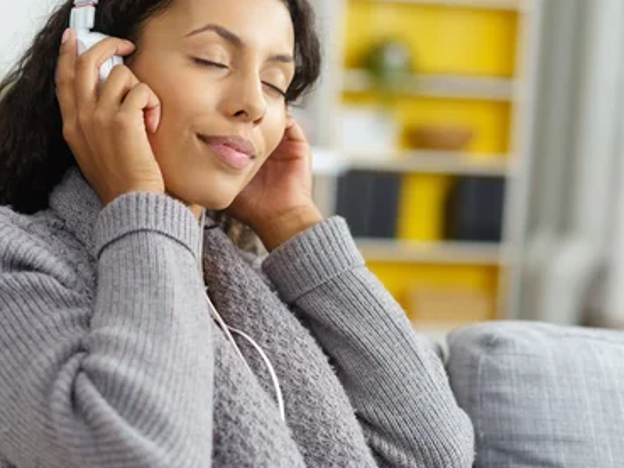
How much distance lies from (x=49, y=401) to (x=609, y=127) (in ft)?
15.2

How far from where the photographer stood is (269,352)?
133cm

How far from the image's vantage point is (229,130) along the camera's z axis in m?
1.33

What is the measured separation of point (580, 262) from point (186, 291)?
439 cm

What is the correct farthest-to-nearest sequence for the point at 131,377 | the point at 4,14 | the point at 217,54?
the point at 4,14 → the point at 217,54 → the point at 131,377

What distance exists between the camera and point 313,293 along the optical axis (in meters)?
1.43

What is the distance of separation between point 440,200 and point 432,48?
2.08 feet

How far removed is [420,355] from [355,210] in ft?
12.8

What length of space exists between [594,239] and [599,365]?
3949mm

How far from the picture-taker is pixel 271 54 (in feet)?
4.49

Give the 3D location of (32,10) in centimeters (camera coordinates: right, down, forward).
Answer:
(-106, -84, 503)

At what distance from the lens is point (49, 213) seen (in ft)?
4.39

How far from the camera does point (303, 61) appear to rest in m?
1.57

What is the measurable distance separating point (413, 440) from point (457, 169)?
13.5 ft

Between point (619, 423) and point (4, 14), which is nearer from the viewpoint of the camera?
point (619, 423)

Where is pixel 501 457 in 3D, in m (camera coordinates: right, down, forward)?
(0.22, 0.26, 1.56)

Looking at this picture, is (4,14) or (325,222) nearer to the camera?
(325,222)

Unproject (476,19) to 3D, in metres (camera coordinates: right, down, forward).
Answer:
(0.68, -0.89, 5.54)

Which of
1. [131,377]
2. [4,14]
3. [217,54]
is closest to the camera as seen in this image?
[131,377]

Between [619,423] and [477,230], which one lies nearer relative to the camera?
[619,423]

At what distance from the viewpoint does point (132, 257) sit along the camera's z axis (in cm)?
118

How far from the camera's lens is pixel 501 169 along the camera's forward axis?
5.47m

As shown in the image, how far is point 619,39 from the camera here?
5426 mm
